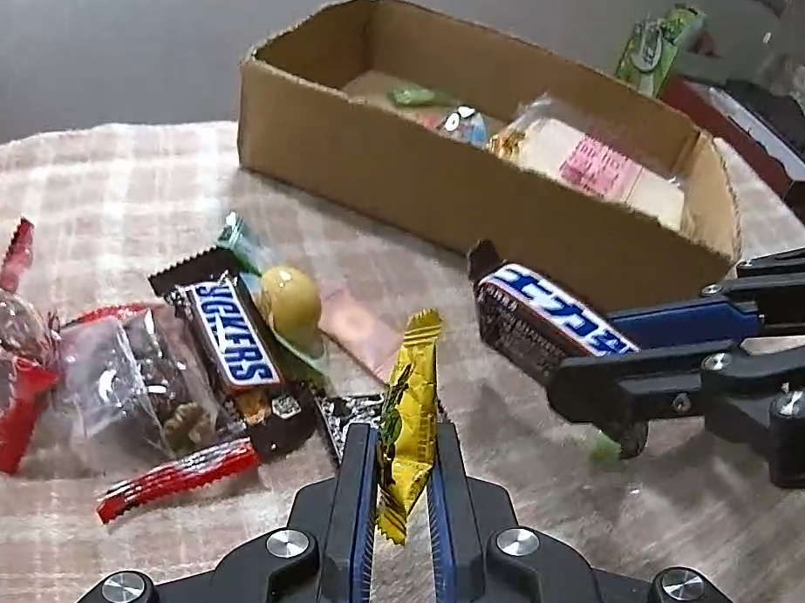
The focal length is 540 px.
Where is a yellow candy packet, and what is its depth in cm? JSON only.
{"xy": [409, 412], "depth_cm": 11.0}
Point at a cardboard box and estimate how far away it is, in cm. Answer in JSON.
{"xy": [346, 148], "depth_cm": 23.9}
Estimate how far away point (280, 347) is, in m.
0.185
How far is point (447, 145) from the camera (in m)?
0.218
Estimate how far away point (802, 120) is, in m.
0.910
